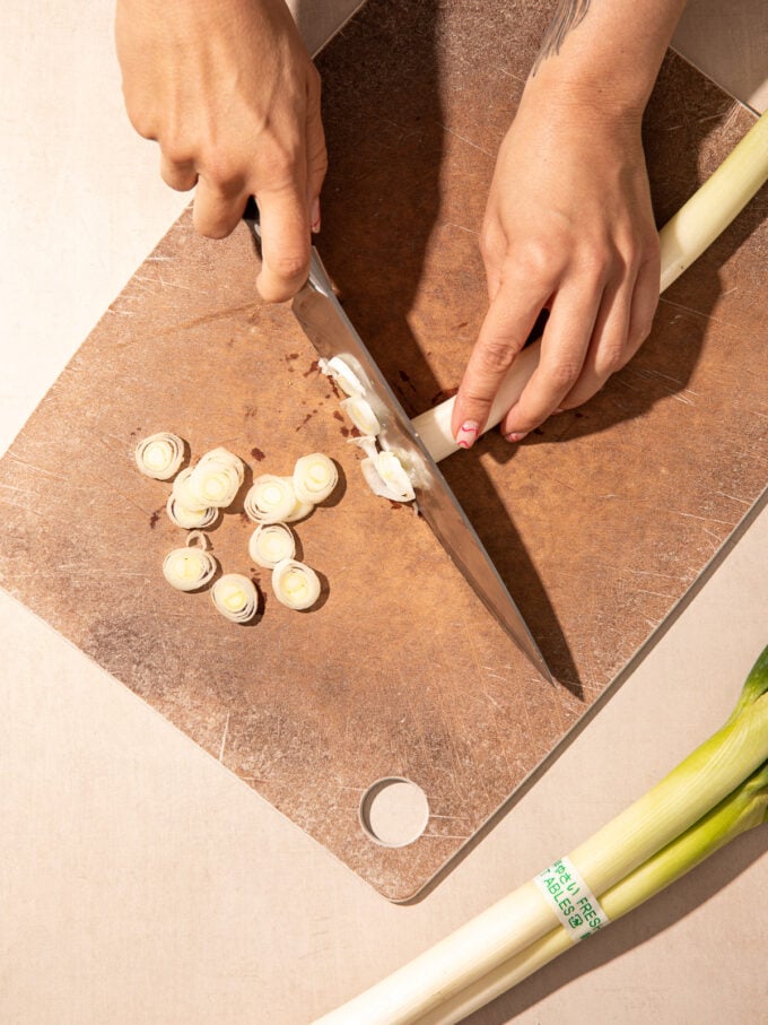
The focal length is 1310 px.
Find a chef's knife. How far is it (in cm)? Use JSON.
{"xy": [408, 448], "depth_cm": 55.0}
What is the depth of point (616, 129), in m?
0.54
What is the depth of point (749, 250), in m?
0.58
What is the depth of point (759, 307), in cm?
57.9
